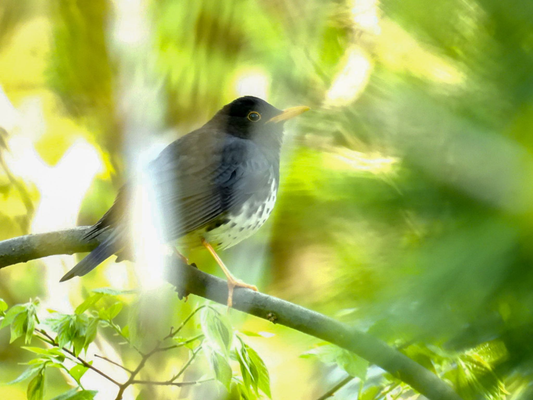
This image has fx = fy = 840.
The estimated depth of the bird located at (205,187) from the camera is 21.8 inches.
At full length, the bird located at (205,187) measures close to 7.9 inches.
